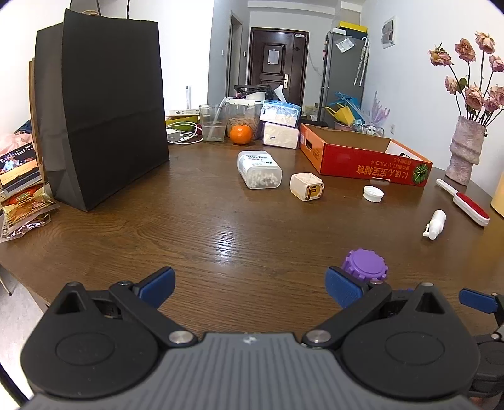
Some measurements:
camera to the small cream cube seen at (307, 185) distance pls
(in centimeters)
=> Looks like 37 centimeters.
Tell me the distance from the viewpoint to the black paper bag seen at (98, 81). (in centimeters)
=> The camera is 27 centimeters from the black paper bag seen at (98, 81).
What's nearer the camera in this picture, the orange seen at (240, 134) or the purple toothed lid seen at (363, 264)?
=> It's the purple toothed lid.
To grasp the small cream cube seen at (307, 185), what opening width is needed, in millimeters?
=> Around 58 millimeters across.
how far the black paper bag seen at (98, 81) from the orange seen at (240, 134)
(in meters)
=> I get 0.41 meters.
